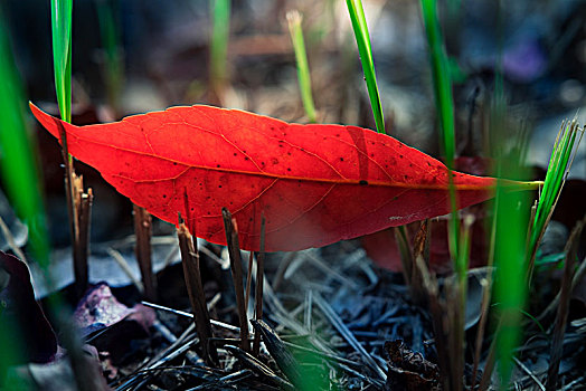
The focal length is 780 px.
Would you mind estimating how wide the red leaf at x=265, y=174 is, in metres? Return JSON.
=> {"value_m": 0.020}
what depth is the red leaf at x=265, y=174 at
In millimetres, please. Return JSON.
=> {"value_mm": 118}
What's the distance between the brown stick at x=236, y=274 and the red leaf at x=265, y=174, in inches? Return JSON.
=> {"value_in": 0.6}
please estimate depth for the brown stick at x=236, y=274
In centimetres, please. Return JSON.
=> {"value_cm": 11.6}
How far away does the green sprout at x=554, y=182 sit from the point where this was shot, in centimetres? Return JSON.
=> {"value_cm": 11.3}
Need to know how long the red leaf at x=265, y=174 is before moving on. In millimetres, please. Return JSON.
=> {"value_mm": 75}
